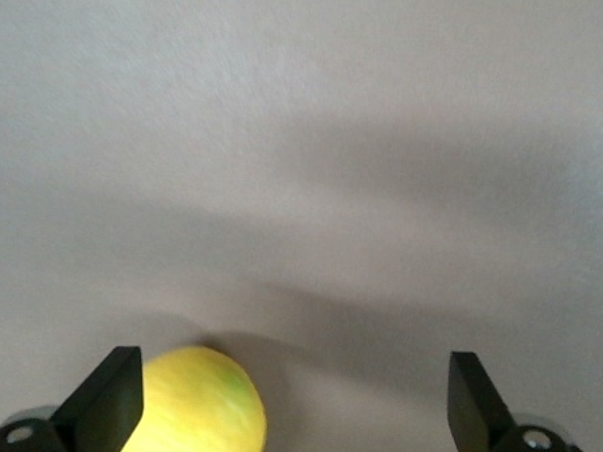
Q: Which way is the lemon @ x=186, y=428 from the fingertips, left or right, and how far? A rough figure will do.
A: Left by 0.04 m
Q: Distance from the jaw tips to the lemon @ x=186, y=428 along the approach axis? A rough figure will do.
A: Approximately 0.01 m
Q: wrist camera vertical offset from the gripper's centerline to the lemon @ x=186, y=428
A rough figure will do.
A: Down by 0.02 m
